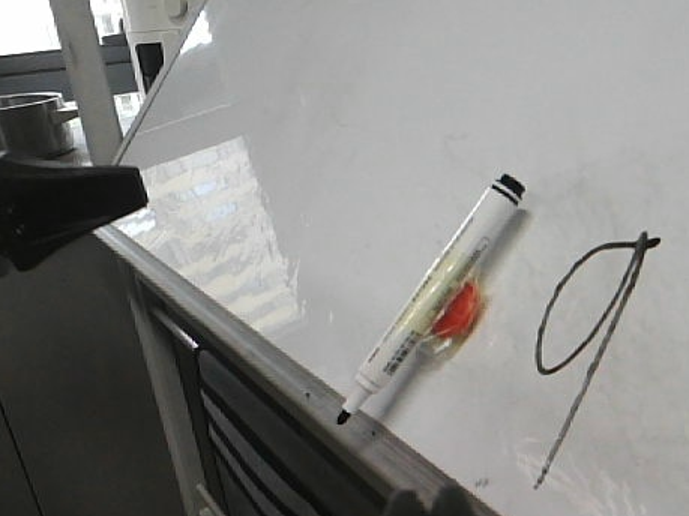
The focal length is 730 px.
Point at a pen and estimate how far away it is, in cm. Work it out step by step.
Position in the image: (496, 207)
Opposite edges: (339, 424), (515, 179)
Span in the image = sqrt((515 - 339)^2 + (424 - 179)^2) = 302 px
Physical span: about 13.9 cm
Depth = focal length * physical span / span in the image = 730 * 13.9 / 302 = 33.6 cm
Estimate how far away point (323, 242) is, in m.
0.461
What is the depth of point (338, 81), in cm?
52.5
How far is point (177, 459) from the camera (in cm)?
100.5
